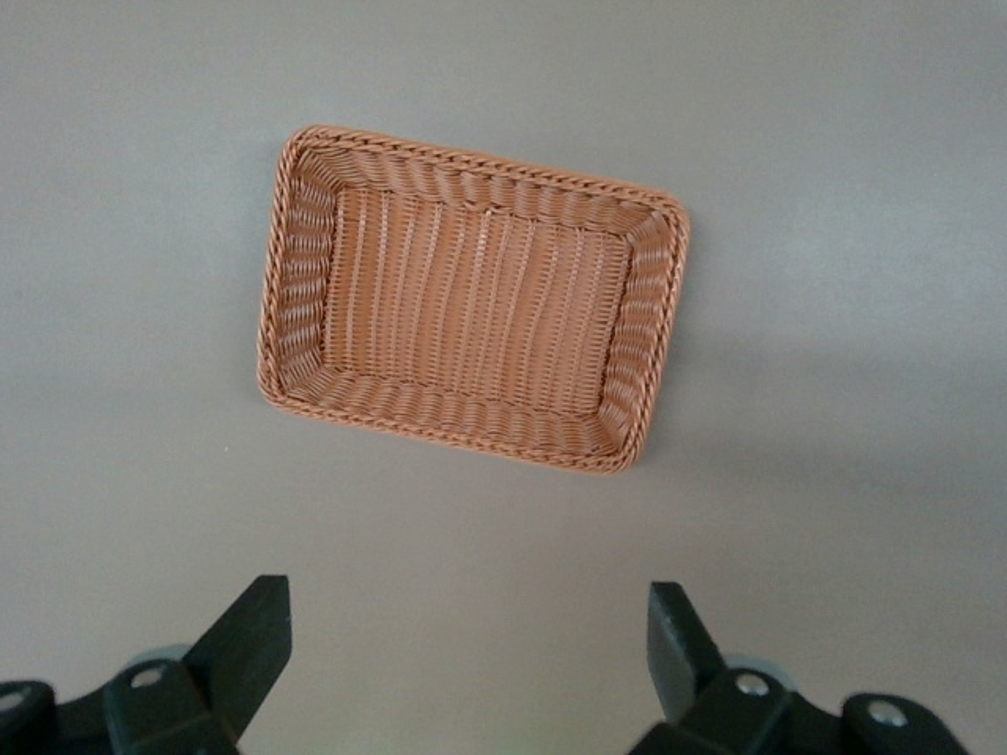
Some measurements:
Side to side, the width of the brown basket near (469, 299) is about 24 cm.
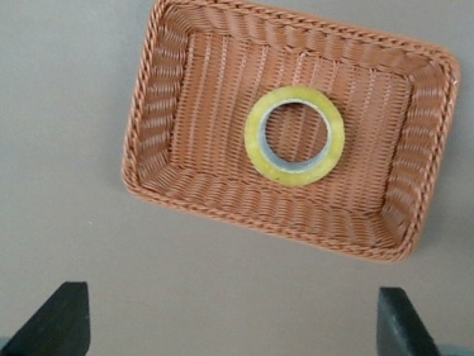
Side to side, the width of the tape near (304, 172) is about 11 cm.
